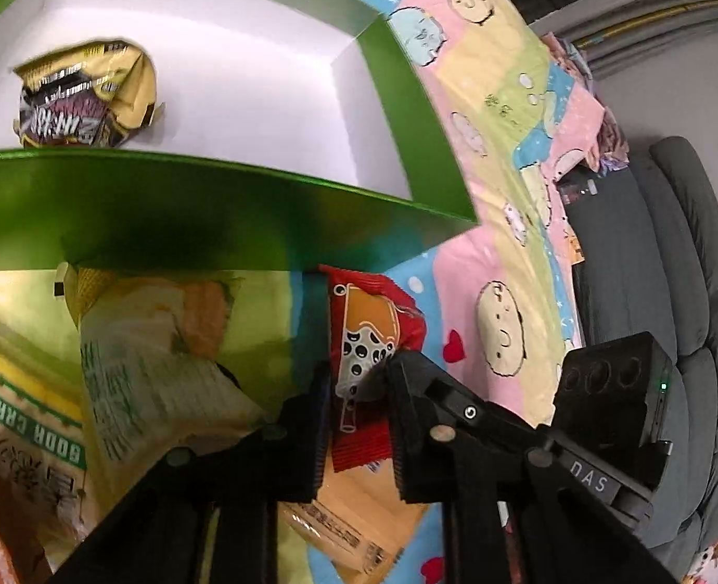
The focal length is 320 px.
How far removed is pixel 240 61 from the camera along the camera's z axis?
0.543ft

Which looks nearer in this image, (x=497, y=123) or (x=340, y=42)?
(x=340, y=42)

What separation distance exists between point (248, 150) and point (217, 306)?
0.098 meters

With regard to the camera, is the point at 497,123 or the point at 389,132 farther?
the point at 497,123

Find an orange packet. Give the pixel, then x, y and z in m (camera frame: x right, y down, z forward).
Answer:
(363, 520), at (0.002, 0.086, 0.098)

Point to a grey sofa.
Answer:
(686, 275)

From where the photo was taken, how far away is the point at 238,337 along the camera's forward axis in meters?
0.128

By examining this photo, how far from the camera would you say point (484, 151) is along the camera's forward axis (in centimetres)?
40.2

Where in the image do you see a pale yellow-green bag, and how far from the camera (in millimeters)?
[155,358], 73 millimeters

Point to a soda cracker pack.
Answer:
(15, 410)

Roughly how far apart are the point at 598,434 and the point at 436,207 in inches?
6.00

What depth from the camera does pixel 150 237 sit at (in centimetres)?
8.3

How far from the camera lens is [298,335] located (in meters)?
0.146

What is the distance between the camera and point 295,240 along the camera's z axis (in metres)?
0.116

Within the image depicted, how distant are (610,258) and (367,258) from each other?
83.3 centimetres

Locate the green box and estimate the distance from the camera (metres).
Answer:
(197, 213), 0.079 metres

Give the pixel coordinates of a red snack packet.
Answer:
[370, 338]

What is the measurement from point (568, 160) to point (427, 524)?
80.9 cm

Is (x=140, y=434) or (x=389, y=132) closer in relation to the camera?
(x=140, y=434)

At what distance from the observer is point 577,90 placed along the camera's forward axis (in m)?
0.513

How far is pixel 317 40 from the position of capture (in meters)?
0.196

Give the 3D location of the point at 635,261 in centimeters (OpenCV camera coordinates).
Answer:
(77.5, -8.8, 64.4)

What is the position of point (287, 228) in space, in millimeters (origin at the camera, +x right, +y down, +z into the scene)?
(-24, -21, 104)
